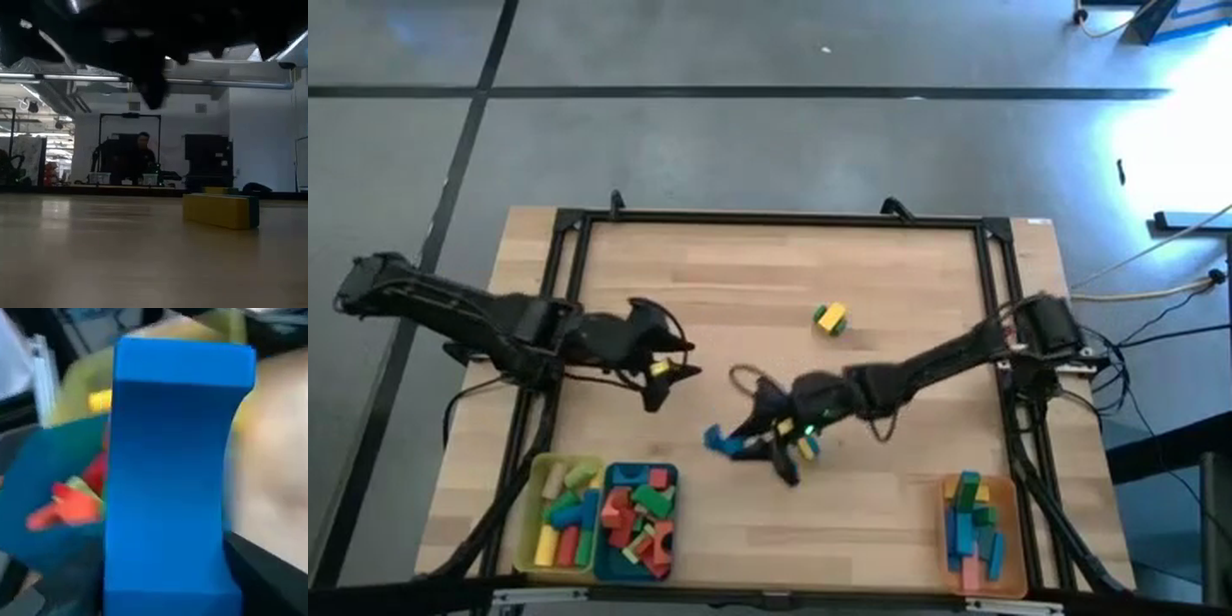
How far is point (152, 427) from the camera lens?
94 millimetres

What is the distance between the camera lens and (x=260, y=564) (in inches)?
3.22

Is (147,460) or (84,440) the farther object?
(84,440)

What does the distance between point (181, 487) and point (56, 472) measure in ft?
0.993

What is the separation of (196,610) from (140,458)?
0.036m

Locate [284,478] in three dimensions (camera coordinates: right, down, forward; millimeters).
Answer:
(96, 12, 307)

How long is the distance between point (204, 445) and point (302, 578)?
36mm

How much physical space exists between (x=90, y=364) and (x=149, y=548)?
0.398m

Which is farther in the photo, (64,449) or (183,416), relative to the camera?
(64,449)

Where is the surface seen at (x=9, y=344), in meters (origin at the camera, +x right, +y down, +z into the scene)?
(-1.043, -0.844, 2.848)

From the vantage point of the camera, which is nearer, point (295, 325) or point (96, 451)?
point (96, 451)

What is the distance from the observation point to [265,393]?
39.3cm

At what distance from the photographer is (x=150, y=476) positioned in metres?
0.094

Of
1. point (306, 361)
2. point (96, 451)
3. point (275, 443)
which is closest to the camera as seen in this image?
point (275, 443)

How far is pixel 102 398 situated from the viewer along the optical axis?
0.451m

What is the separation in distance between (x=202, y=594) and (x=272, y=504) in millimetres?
222

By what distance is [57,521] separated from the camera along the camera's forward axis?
0.979ft

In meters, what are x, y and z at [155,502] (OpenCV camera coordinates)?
(0.000, 0.010, 0.093)

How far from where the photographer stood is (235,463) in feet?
1.112

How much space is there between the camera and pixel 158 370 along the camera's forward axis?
0.083 meters

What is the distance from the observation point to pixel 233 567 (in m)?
0.089

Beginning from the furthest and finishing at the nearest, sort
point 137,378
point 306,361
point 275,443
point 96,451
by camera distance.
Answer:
point 306,361
point 96,451
point 275,443
point 137,378

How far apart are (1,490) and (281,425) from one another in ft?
0.785
